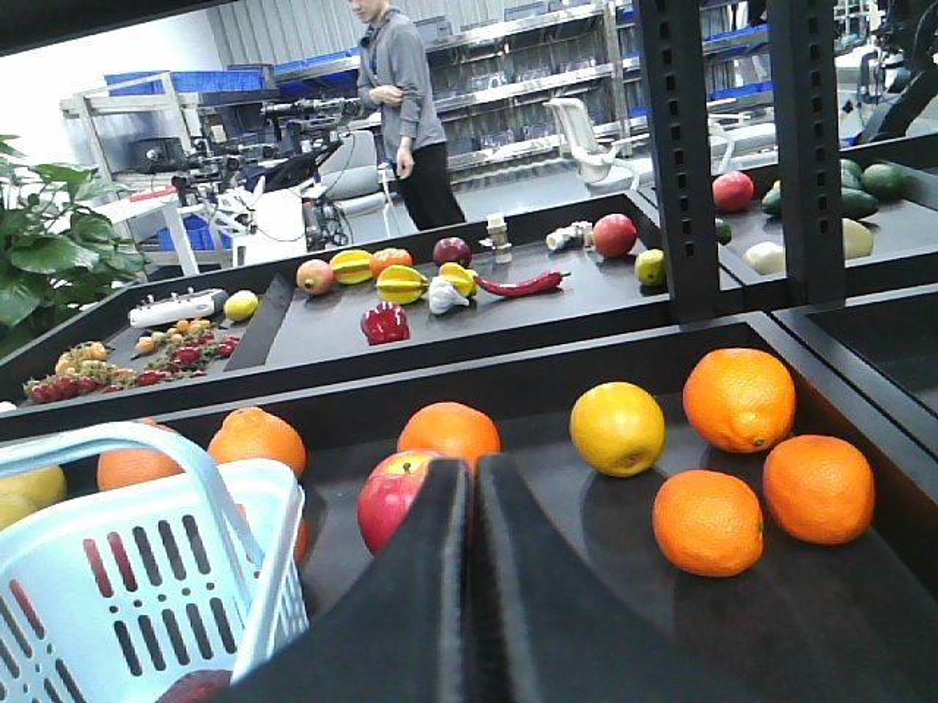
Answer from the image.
Query: Before I do anything, I need to know how wide the yellow round fruit at <617, 418> is. (in centimeters)
Result: About 8.2 centimetres, judging by the image.
Query: Which is nearest the camera out of the basket at <144, 585> and the plain maroon apple at <392, 484>?
Result: Closer: the basket
Query: Okay, the yellow round fruit at <617, 418> versus the dark red apple at <450, 248>: which one's closer to the camera?
Result: The yellow round fruit, I think.
